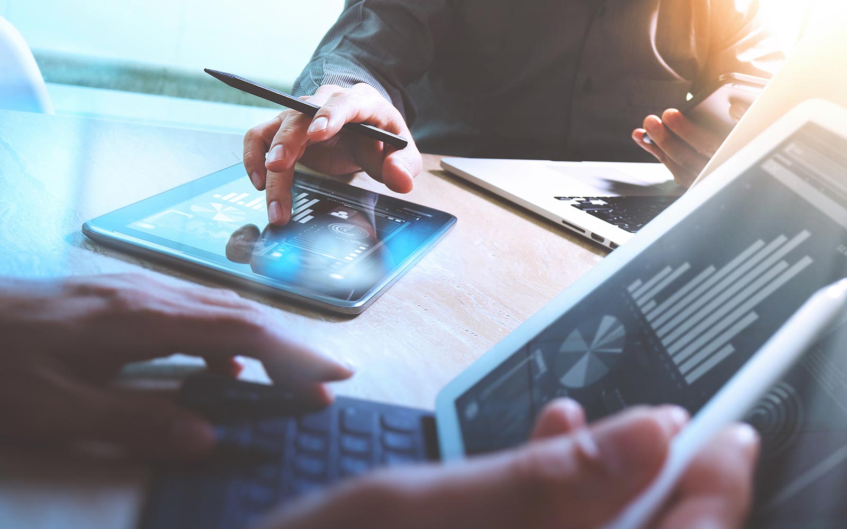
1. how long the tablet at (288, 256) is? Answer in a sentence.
The length of the tablet at (288, 256) is about 20.7cm.
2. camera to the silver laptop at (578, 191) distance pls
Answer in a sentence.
Relative to the camera, the silver laptop at (578, 191) sits at a depth of 65.6cm.
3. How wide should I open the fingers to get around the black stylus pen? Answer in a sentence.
The black stylus pen measures 0.7cm across.
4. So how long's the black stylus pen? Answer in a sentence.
The longest visible dimension of the black stylus pen is 14.6cm.
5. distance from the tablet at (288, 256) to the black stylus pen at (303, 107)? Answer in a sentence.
Going straight from the tablet at (288, 256) to the black stylus pen at (303, 107) covers 12.6cm.
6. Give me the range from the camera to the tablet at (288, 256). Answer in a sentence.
From where the picture was taken, the tablet at (288, 256) is about 46.7cm away.
